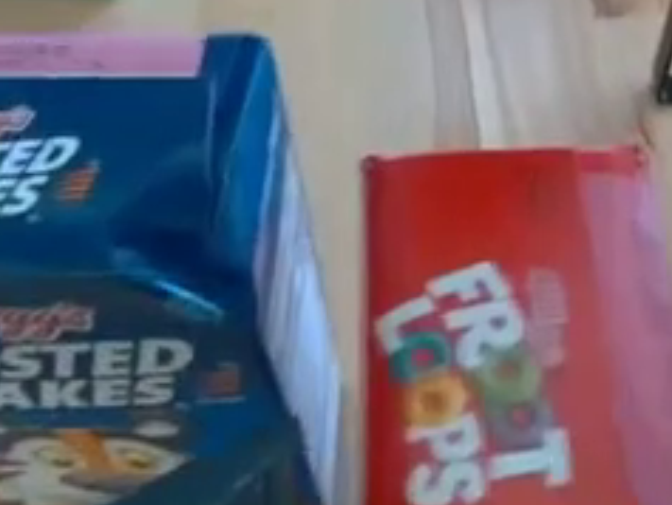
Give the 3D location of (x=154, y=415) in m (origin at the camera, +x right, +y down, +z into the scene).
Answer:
(-0.029, 0.027, 0.155)

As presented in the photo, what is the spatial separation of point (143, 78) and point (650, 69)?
0.674ft

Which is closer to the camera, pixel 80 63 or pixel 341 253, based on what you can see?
pixel 80 63

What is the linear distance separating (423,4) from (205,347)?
210 millimetres

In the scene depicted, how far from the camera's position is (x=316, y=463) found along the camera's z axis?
186mm

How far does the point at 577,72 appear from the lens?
29.1 cm

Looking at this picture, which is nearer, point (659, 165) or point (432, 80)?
point (659, 165)

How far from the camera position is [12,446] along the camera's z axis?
171 millimetres

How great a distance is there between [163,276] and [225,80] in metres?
0.030

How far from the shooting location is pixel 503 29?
30.5cm

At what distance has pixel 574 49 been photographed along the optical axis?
29.7 cm

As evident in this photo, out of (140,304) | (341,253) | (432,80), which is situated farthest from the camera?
(432,80)

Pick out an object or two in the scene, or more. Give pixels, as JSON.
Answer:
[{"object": "red box", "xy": [525, 438]}]

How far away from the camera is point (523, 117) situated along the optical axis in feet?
0.929

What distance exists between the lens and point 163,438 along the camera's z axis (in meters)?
0.164

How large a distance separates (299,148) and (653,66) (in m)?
0.117

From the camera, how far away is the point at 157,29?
318 millimetres

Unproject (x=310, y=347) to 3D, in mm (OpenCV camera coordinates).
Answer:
(-4, 18, 179)
